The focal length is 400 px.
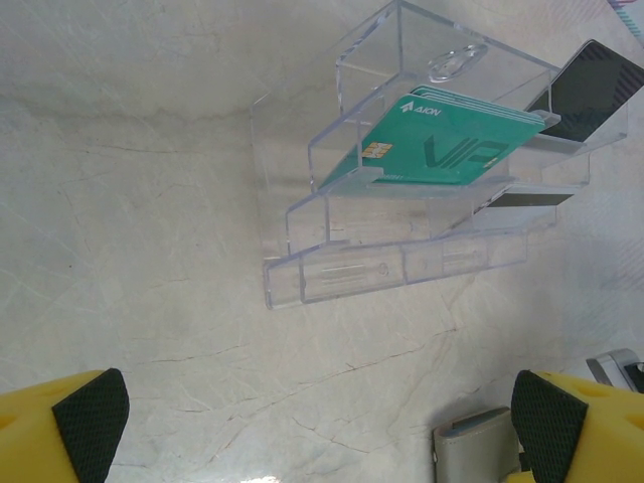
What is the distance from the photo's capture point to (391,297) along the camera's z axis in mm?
247

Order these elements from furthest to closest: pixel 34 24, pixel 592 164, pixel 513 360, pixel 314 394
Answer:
pixel 592 164
pixel 513 360
pixel 314 394
pixel 34 24

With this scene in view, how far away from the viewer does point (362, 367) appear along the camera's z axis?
0.230 meters

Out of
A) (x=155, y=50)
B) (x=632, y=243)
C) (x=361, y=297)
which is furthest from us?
(x=632, y=243)

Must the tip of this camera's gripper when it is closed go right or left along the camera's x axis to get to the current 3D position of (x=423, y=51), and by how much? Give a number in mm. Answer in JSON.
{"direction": "right", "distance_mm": 39}

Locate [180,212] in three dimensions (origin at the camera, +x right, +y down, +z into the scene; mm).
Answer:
(-60, -13, 174)

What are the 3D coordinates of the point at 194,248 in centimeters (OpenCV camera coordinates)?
(-5.4, 0.2, 17.7)

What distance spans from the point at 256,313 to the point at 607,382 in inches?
9.94

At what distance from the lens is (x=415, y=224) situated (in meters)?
0.263

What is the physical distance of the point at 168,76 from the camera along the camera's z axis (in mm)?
174

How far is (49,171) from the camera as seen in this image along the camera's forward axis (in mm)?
146

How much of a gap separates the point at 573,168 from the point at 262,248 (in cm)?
37.9

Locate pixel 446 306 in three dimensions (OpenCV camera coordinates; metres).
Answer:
(0.092, 0.045, 0.278)

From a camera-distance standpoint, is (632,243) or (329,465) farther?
(632,243)

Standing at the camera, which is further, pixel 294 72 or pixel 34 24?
pixel 294 72

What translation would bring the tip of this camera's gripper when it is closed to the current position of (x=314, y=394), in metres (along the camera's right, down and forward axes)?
(-0.002, 0.046, 0.117)

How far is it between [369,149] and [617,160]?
0.508 m

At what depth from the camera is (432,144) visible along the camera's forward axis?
0.154m

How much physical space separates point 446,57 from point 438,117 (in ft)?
0.105

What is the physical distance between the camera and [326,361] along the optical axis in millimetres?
215

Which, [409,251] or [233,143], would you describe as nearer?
[233,143]

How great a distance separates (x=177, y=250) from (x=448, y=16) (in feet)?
0.885

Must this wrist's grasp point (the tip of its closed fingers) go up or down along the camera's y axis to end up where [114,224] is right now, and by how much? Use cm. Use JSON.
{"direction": "up", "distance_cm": 4.2}

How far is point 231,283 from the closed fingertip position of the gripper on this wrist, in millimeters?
103

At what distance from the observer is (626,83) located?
0.680ft

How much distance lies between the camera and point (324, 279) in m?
0.217

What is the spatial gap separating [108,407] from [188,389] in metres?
0.091
